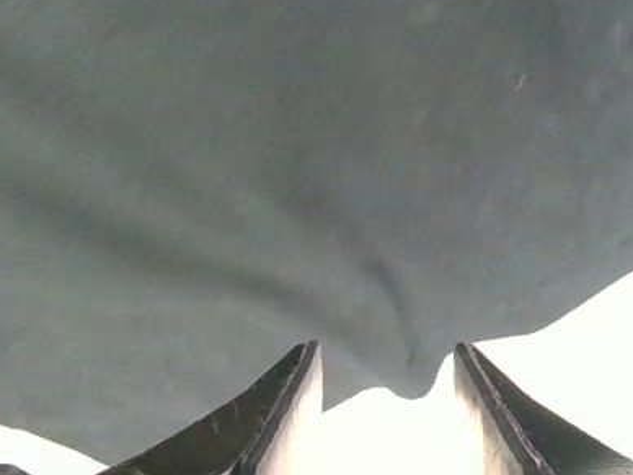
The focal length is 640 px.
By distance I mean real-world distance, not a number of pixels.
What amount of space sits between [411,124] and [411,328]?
8.7cm

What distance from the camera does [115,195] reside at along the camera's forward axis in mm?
174

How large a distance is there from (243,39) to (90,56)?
0.033 meters

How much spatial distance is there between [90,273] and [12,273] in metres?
0.021

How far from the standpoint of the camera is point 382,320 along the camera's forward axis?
0.218 m

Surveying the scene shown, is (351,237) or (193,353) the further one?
(193,353)

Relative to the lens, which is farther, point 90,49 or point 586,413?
point 586,413

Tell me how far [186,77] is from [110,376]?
129 millimetres

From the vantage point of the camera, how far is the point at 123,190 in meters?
0.173

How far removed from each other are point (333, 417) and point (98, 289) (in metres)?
0.113

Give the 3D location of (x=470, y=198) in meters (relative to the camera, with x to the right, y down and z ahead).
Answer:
(0.043, -0.011, 0.178)

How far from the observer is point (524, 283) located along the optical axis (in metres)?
0.206

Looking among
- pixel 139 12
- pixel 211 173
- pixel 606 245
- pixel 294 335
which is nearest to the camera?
pixel 139 12

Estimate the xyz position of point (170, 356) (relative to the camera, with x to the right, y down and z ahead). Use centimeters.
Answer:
(-5.0, 4.2, 22.8)

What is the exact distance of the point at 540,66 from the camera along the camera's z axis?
5.84 inches

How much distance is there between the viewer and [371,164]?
0.169 metres

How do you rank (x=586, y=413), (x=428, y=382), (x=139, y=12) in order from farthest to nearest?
(x=586, y=413) > (x=428, y=382) > (x=139, y=12)

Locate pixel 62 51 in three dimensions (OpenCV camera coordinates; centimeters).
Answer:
(-5.3, -3.9, 14.5)

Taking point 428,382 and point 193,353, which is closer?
point 193,353

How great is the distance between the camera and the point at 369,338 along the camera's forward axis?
0.225 metres

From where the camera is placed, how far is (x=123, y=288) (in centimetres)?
20.1

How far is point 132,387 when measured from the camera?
24.1 cm

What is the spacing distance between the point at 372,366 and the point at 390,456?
0.266ft
